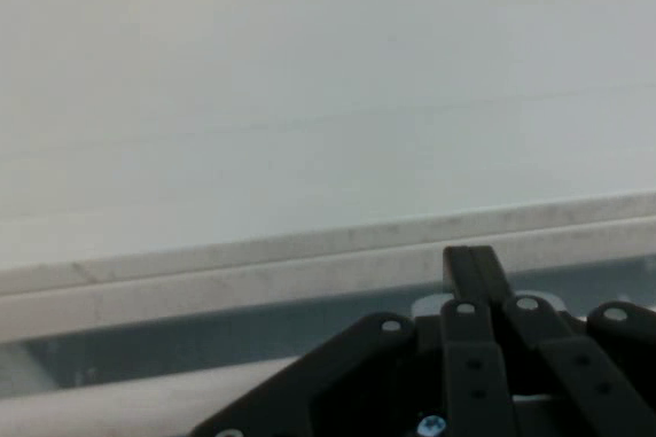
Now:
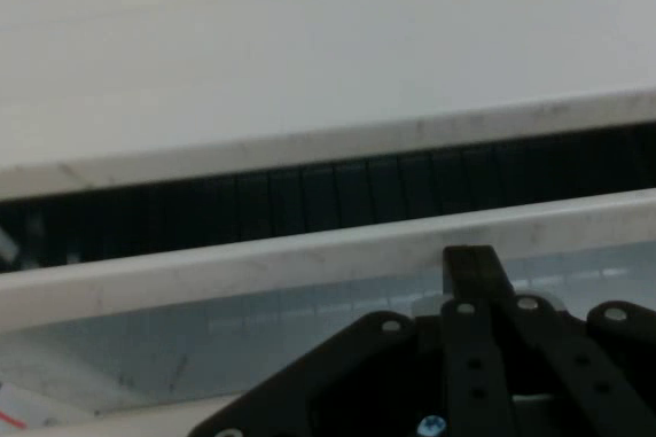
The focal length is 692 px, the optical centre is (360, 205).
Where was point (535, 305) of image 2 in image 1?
on the gripper
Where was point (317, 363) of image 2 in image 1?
on the gripper
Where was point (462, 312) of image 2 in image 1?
on the gripper
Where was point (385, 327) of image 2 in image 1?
on the gripper
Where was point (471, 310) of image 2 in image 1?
on the gripper
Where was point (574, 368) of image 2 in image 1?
on the gripper
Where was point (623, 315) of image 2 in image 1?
on the gripper
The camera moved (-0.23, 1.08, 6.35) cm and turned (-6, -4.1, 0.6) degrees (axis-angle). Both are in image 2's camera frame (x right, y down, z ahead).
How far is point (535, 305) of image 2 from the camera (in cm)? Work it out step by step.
In image 1: it moves with the camera, so can't triangulate
Depth by eye ≈ 14.8 cm
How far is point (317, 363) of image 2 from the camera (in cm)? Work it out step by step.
In image 1: it moves with the camera, so can't triangulate
Depth by eye ≈ 12.9 cm
